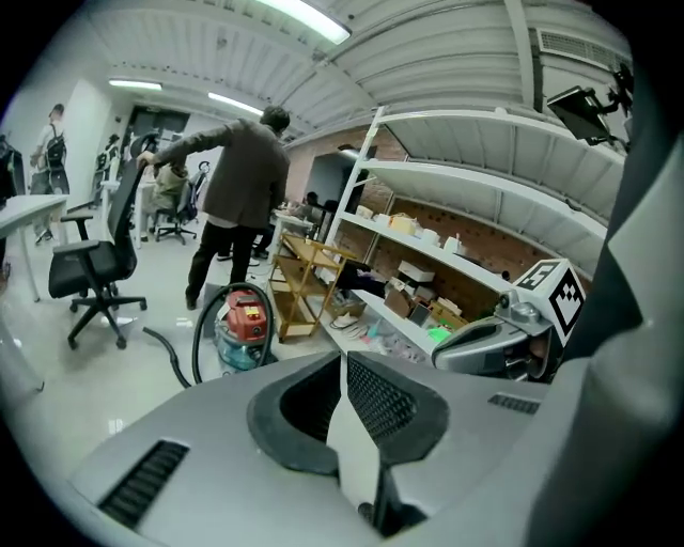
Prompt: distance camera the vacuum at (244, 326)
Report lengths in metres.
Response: Approx. 0.661 m.

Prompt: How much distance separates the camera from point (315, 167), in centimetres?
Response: Approx. 201.8 cm.

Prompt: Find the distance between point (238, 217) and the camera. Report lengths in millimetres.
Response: Approx. 856 mm.

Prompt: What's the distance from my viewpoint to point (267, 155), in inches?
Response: Approx. 30.6 in.

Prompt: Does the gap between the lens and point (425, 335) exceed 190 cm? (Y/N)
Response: N.

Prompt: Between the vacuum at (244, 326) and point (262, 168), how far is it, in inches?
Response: Approx. 34.7 in.

